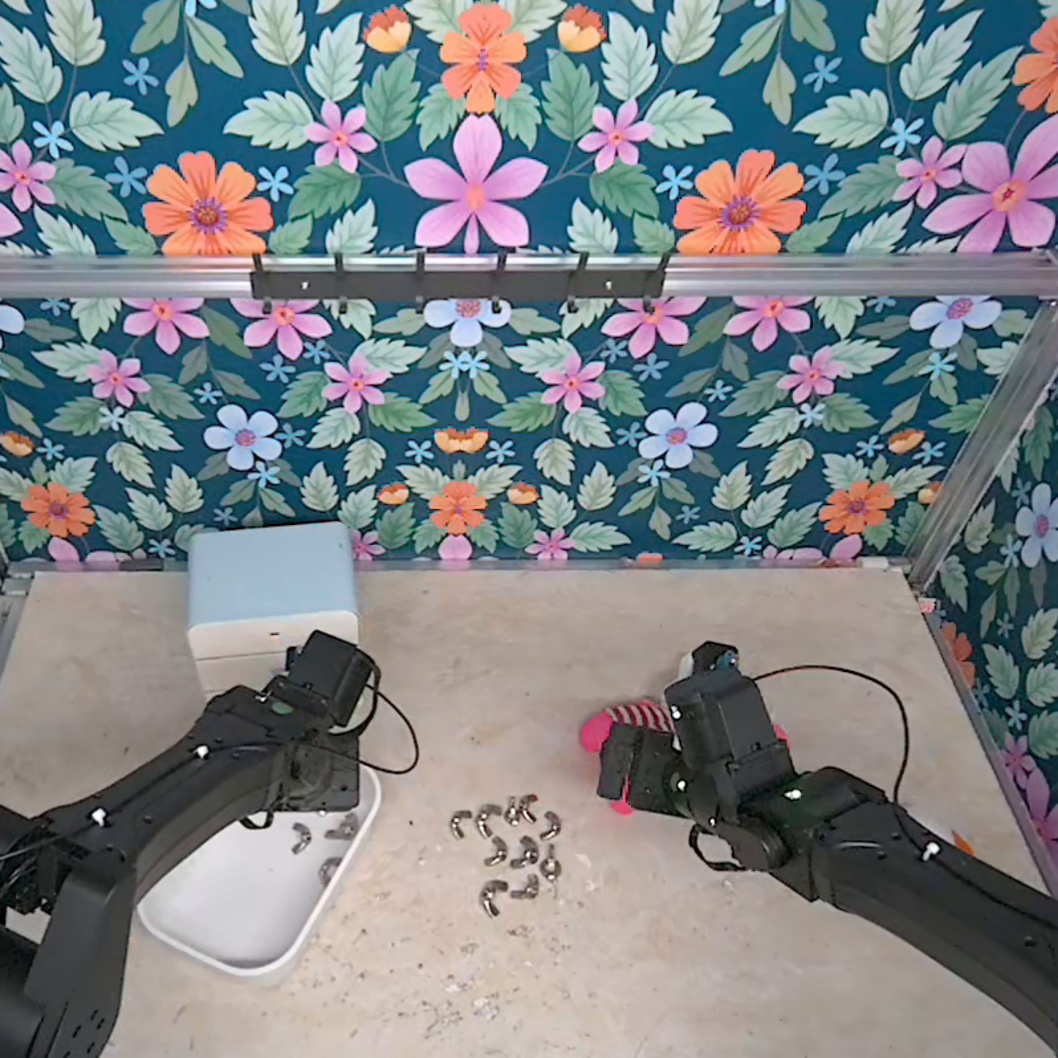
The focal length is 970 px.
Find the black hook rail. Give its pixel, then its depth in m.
(585, 280), 0.934 m
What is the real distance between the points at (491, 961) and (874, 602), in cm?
67.9
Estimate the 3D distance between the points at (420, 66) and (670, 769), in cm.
62.3
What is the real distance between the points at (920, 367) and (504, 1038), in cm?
82.4
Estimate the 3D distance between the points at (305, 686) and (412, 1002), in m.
0.332
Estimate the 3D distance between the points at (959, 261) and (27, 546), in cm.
109.8
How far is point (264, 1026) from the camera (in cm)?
87.5
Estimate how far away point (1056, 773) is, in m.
1.015
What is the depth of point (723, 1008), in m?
0.887
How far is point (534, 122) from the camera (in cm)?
85.4
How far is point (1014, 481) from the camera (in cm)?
108.5
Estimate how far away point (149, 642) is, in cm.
115.6
